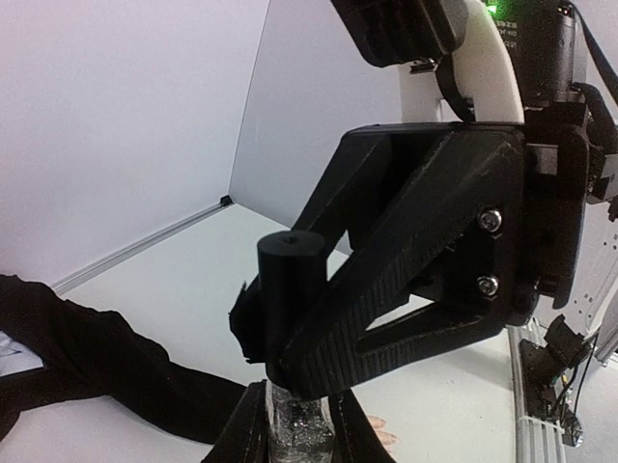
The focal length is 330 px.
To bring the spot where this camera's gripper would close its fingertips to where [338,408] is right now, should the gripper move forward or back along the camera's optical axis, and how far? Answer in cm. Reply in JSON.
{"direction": "back", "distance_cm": 1.9}

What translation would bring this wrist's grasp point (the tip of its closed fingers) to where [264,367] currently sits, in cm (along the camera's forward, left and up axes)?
(31.3, 4.9, -13.8)

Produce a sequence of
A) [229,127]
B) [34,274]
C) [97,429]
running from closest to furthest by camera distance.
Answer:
1. [97,429]
2. [34,274]
3. [229,127]

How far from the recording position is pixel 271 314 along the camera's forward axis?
7.4 cm

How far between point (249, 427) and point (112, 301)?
1.502 feet

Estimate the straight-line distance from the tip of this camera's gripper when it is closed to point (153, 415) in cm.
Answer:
27.9

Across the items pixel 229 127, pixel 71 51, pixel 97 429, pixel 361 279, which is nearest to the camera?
pixel 361 279

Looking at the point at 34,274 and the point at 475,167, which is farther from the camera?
the point at 34,274

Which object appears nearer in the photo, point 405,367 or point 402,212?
point 402,212

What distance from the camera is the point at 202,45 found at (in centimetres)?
53.5

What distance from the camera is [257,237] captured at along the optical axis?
0.690m

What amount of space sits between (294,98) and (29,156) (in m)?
0.540

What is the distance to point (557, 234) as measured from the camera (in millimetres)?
84

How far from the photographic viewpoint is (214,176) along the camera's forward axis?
763 millimetres

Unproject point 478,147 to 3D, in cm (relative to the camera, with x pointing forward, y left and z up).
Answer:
(7.6, -4.7, 2.1)

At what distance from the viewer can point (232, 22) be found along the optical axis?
1.865 feet

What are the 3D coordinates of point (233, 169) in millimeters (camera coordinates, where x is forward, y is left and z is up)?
(826, 174, 144)

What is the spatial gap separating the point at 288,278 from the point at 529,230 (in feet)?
0.262

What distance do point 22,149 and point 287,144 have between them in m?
0.544

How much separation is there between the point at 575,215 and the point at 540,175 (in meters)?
0.018

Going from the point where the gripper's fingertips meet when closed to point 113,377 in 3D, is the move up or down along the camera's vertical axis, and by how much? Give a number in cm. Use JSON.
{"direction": "down", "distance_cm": 10.8}

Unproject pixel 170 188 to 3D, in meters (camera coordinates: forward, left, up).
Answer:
(0.637, 0.268, 0.075)

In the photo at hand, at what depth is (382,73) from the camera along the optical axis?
597 mm

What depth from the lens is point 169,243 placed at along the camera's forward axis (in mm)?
597

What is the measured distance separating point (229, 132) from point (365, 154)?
0.690m

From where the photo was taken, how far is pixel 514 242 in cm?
8.0

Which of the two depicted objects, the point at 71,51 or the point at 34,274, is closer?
the point at 71,51
